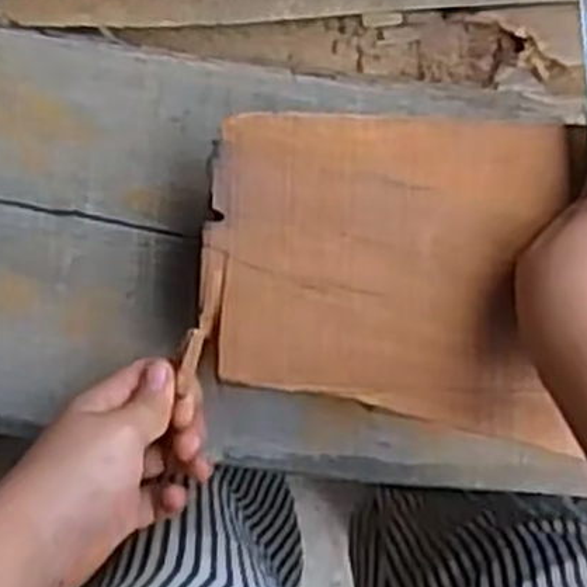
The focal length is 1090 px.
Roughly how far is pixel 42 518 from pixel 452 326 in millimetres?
219

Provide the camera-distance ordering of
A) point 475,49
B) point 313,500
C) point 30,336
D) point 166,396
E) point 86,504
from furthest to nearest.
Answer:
point 313,500 > point 475,49 > point 30,336 > point 166,396 > point 86,504

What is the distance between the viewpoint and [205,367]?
0.544 metres

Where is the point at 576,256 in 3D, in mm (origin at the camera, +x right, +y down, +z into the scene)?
(130, -18, 511)

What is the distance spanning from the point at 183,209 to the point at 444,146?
0.148m

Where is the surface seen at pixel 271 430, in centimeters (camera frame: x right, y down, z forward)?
(-1.2, 7.5, 60.7)

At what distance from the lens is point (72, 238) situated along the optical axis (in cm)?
58.9

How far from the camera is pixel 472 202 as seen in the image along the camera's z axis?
549mm

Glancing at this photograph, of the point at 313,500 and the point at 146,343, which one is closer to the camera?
the point at 146,343

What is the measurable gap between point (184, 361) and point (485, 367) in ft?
0.493

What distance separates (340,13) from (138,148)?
143mm

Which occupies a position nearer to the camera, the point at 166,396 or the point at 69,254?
the point at 166,396

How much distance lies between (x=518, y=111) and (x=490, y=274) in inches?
4.70

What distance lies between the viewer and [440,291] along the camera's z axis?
1.797ft

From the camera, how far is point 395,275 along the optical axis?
1.794ft

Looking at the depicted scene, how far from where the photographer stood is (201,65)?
0.597m

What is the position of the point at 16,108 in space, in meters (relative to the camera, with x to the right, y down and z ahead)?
(-0.151, -0.100, 0.582)

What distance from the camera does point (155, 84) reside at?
0.595 metres

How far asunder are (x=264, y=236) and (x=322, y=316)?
0.049 meters

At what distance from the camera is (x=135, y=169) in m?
0.595

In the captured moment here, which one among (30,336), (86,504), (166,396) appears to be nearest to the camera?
(86,504)

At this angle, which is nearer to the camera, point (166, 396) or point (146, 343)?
point (166, 396)

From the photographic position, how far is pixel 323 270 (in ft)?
1.786
